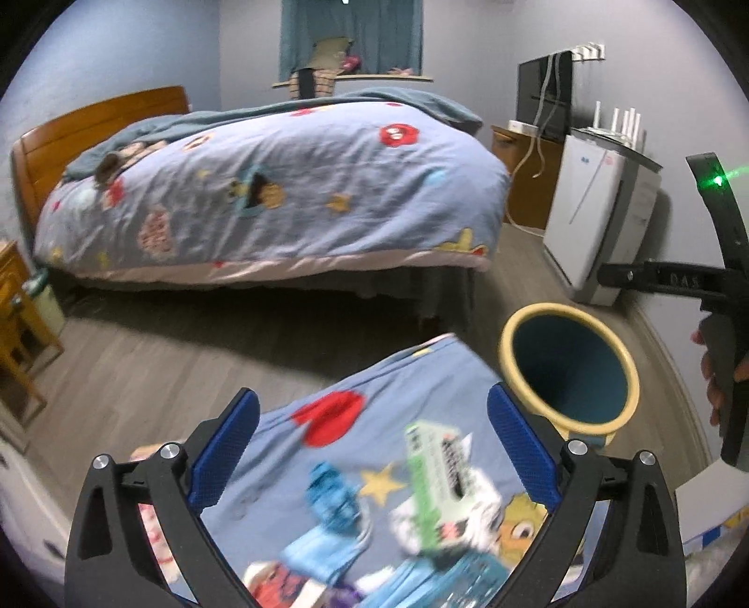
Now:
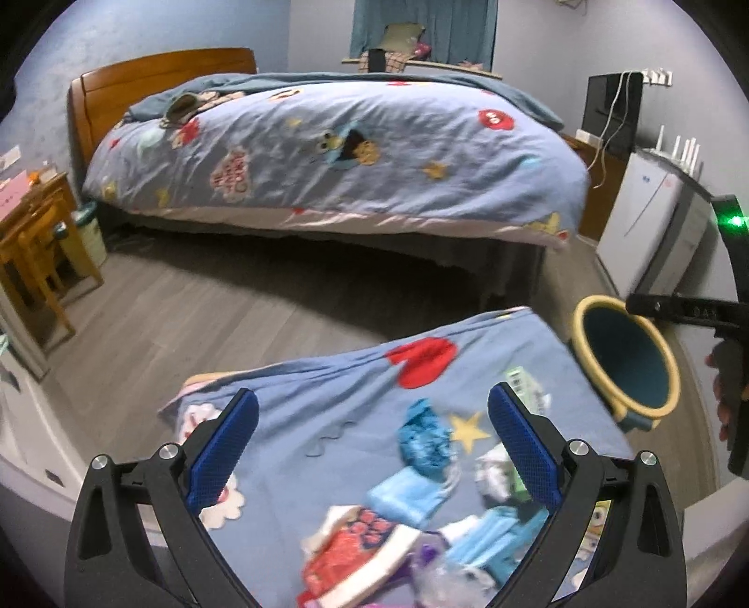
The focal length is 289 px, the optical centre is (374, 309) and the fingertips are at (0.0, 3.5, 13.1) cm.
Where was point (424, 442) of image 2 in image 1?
[326, 504]
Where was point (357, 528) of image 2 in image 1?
[276, 582]
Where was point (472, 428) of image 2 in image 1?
[384, 481]
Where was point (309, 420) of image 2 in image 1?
[229, 485]
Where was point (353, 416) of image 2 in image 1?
[266, 480]
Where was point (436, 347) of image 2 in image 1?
[342, 401]
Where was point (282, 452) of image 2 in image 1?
[212, 514]
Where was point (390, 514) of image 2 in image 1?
[300, 570]
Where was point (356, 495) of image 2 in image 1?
[273, 553]
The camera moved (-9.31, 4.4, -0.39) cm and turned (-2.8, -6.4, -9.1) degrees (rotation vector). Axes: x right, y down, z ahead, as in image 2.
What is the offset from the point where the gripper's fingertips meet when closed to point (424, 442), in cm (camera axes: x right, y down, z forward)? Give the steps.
Match in image 1: (326, 504)
Lens distortion: too large to triangulate
Depth by eye ~ 23.8 cm
Right of the camera ~ 4.5 cm
Down from the camera ~ 12.1 cm
From the fingertips = (right, down, depth) - fingertips = (4.5, 12.1, 23.8) - (0.0, 3.5, 13.1) = (4.5, 8.6, 10.7) cm
Is that point where the fingertips would close? no
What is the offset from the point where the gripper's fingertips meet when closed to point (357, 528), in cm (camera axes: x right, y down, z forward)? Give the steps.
Match in image 1: (276, 582)
Lens distortion: too large to triangulate
Depth by eye ~ 18.1 cm
Right of the camera ~ -1.3 cm
Down from the camera ~ 17.6 cm
From the fingertips = (right, down, depth) - fingertips = (-1.3, 17.6, 18.1) - (0.0, 3.5, 13.1) = (-1.3, 14.1, 5.0) cm
Is that point where the fingertips would close? no
